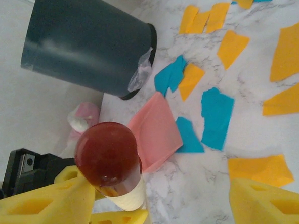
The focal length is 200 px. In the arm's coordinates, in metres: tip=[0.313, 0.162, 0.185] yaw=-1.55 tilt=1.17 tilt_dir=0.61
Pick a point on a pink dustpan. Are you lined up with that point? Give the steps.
Pink dustpan: at (156, 131)
Going straight down, the gripper lands at: (162, 186)
Error right in the image ~ -0.242 m
Error up in the image ~ 0.131 m
Image right, in the arm's axes = (cos(yaw), sin(yaw)) = (cos(-1.55), sin(-1.55)) = (0.021, -1.000)
Image up, in the arm's axes = (-sin(yaw), cos(yaw)) = (1.000, 0.021)
Move = error right * image right + error up * image up = -0.242 * (0.021, -1.000) + 0.131 * (1.000, 0.021) = (0.126, 0.245) m
New position = tip + move = (0.313, 0.162) + (0.126, 0.245) = (0.439, 0.407) m
Length of the move = sqrt(0.126**2 + 0.245**2) = 0.276 m
Lined up (within 0.02 m)? 0.276 >= 0.02, so no
